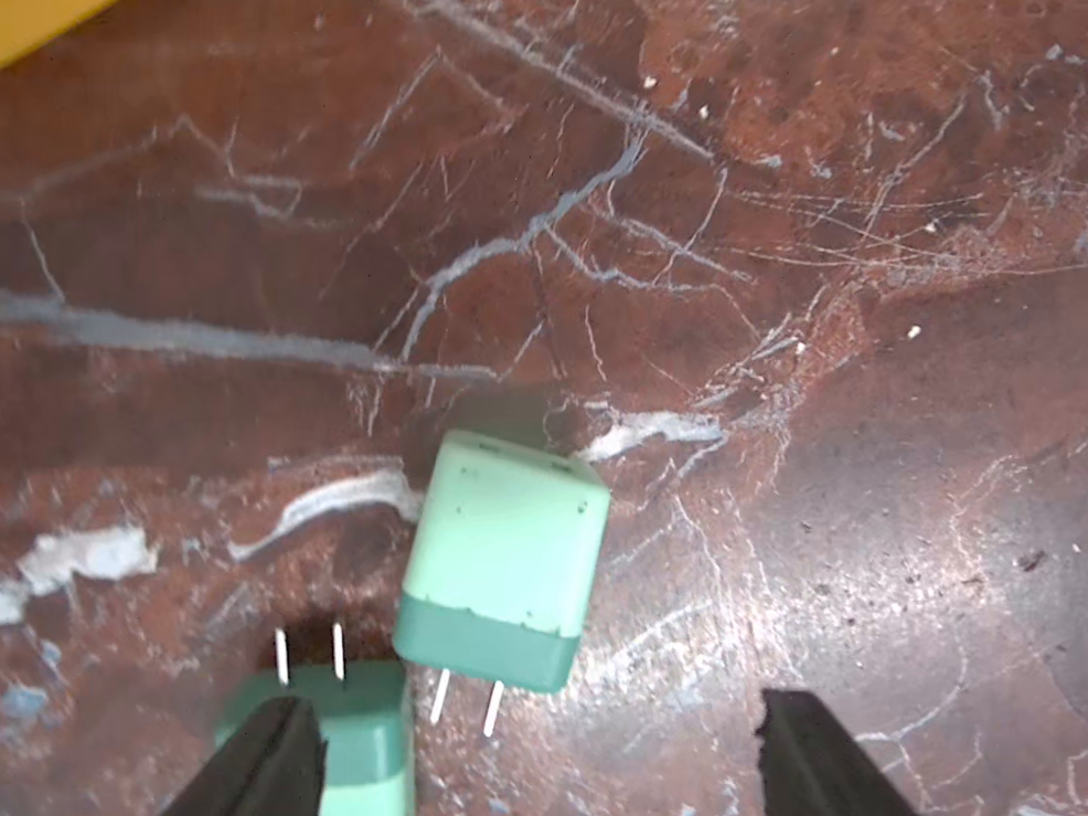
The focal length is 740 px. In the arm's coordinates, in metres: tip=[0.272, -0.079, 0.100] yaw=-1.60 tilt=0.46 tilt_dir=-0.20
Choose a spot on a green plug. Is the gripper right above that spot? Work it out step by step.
Green plug: pixel (515, 506)
Going straight down, the gripper lands at: (511, 553)
Error right in the image ≈ 0.001 m
Error up in the image ≈ 0.009 m
Image right, in the arm's axes = (cos(yaw), sin(yaw)) = (cos(-1.60), sin(-1.60)) = (-0.029, -1.000)
Image up, in the arm's axes = (-sin(yaw), cos(yaw)) = (1.000, -0.029)
Move = error right × image right + error up × image up = 0.001 × (-0.029, -1.000) + 0.009 × (1.000, -0.029) = (0.009, -0.001) m
New position = tip + move = (0.272, -0.079) + (0.009, -0.001) = (0.281, -0.080) m
Distance to move = √(0.009² + (-0.001)²) = 0.009 m
Lined up (within 0.02 m)? 0.009 < 0.02, so yes
